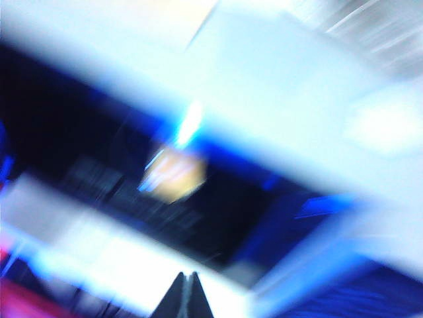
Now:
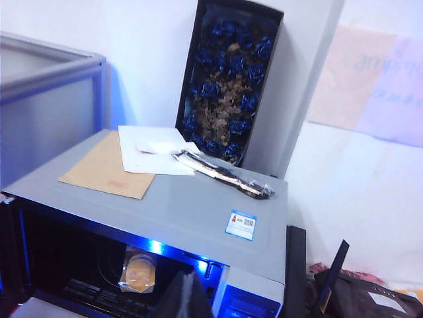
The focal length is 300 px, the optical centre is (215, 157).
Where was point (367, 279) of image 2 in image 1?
out of view
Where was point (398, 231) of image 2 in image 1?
out of view
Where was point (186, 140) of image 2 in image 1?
out of view
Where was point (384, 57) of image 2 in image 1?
out of view
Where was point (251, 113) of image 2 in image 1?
out of view
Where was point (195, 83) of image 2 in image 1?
out of view
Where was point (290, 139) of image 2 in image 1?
out of view
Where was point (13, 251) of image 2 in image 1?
out of view
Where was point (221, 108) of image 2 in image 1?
out of view
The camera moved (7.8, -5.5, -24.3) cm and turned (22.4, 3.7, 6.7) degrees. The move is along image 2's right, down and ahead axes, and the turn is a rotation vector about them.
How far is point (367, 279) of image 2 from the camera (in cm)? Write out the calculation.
In image 1: out of view, so can't triangulate
Estimated depth ≈ 81.1 cm
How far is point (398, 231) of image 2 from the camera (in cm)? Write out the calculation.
In image 1: out of view, so can't triangulate
Estimated depth ≈ 77.6 cm
